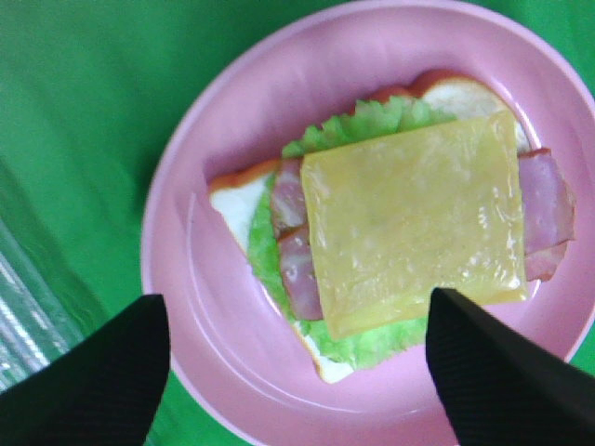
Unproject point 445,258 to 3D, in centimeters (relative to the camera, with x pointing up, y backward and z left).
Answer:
(-2.4, -19.9, -6.5)

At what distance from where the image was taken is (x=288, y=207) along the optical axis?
0.601 ft

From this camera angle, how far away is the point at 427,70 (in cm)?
19.9

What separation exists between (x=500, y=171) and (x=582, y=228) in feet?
0.21

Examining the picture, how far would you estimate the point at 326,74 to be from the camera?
19.4 cm

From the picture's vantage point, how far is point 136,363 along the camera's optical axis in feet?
0.32

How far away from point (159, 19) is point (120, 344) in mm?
141

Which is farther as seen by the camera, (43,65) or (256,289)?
(256,289)

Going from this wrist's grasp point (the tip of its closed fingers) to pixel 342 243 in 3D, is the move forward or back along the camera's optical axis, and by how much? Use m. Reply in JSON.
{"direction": "forward", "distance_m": 0.069}

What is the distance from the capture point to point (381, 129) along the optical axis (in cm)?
18.2

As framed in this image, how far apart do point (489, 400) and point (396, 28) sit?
0.14 metres

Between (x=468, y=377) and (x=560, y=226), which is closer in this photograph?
(x=468, y=377)

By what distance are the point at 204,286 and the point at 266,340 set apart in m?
0.04

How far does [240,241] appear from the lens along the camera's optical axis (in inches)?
7.56

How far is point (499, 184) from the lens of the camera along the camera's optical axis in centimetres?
19.1

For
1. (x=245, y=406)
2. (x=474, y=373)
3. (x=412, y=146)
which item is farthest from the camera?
(x=245, y=406)

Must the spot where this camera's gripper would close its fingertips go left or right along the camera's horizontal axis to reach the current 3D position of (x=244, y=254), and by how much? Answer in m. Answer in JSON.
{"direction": "left", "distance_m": 0.022}

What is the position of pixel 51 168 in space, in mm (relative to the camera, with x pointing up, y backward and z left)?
(14, -195, 103)

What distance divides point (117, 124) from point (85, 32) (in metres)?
0.04

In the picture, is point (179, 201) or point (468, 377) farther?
point (179, 201)

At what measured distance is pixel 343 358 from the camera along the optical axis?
8.38 inches

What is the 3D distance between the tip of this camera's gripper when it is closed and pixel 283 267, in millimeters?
70

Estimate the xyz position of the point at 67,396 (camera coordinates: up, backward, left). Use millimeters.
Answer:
(-31, -73, 36)

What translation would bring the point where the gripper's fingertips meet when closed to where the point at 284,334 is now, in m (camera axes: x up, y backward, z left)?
(-0.033, -0.107, 0.005)

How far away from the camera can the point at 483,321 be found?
9.8cm

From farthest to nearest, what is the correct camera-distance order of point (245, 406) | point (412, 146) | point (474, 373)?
point (245, 406) → point (412, 146) → point (474, 373)
